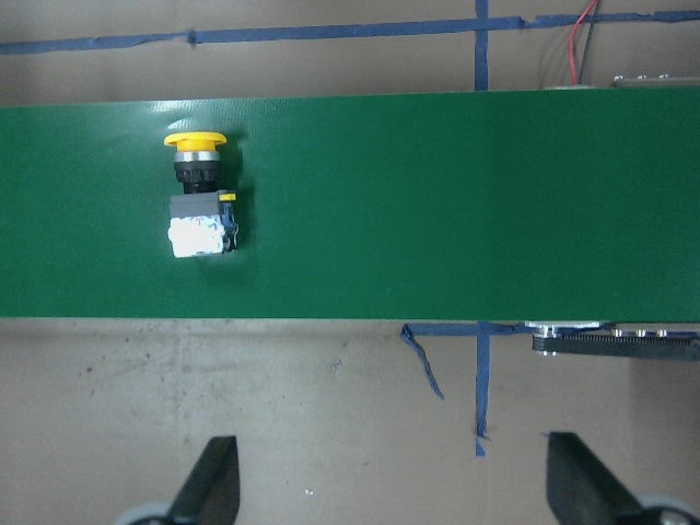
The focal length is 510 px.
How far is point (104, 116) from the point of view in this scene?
1.163 feet

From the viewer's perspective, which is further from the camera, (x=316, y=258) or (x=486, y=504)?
(x=486, y=504)

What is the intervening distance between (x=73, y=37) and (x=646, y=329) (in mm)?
494

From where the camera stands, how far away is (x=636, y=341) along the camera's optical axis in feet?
1.112

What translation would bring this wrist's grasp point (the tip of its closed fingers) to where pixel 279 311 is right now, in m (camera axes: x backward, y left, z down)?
(-0.188, 0.062, -0.024)

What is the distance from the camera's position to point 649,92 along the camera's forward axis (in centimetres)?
32.4

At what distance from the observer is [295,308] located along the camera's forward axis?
1.138 ft

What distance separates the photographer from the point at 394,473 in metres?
0.415

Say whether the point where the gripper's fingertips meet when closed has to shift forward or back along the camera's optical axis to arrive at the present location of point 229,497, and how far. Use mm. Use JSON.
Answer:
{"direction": "back", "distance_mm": 24}

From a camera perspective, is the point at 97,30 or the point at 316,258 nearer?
the point at 316,258

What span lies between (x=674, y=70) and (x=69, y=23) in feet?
1.609

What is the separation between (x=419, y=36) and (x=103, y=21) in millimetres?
263

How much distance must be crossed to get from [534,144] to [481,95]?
4.7cm

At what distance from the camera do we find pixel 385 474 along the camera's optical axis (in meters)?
0.416

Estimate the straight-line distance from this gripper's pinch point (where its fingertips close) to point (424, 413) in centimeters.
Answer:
26.5

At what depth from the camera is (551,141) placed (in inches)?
13.01

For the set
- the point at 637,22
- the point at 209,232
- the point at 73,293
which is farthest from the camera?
the point at 637,22

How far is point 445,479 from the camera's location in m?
0.412

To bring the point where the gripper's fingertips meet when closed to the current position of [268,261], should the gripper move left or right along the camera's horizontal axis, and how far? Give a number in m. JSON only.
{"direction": "left", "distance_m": 0.069}

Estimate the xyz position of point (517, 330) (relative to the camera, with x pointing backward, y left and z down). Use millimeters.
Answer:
(-405, -132, 54)

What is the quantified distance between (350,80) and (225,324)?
8.82 inches

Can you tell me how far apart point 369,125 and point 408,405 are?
8.78 inches

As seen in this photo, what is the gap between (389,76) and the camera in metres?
0.407

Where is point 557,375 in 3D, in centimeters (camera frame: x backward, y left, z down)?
(-40.3, -16.3, 9.0)

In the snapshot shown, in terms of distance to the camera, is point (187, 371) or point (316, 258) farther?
point (187, 371)

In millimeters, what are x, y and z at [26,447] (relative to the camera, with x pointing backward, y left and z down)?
(-439, 283, 161)

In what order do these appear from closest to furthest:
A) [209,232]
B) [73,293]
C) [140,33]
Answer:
[209,232], [73,293], [140,33]
